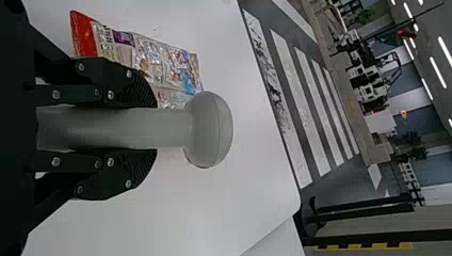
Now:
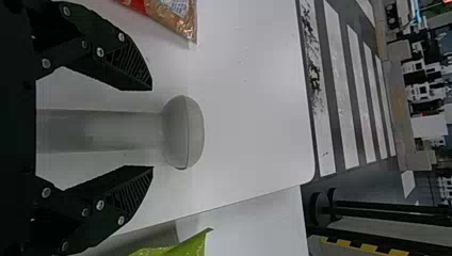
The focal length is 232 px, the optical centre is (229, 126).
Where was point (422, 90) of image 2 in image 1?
[367, 90]
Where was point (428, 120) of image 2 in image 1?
[377, 116]
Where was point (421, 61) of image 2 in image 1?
[361, 66]
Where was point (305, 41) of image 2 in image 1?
[263, 69]
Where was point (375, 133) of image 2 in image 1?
[338, 137]
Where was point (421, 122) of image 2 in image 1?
[373, 119]
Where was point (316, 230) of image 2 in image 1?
[307, 241]
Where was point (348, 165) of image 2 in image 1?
[321, 172]
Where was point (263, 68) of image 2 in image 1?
[252, 136]
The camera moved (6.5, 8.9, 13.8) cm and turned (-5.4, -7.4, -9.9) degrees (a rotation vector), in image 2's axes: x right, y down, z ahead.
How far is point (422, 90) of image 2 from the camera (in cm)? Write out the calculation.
In image 1: (367, 90)
Lens distortion: small
Without the rotation = (367, 90) rotated by (5.4, 7.4, 9.9) degrees = (421, 93)
Shift in y = 93 − 90 = 3 px, too small to triangulate
Depth by eye ≈ 713.5 cm
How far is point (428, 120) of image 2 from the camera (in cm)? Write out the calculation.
In image 1: (377, 116)
Lens distortion: small
Without the rotation = (377, 116) rotated by (5.4, 7.4, 9.9) degrees = (425, 123)
Shift in x = 425 − 428 = -3 px, too small to triangulate
Depth by eye ≈ 669.0 cm
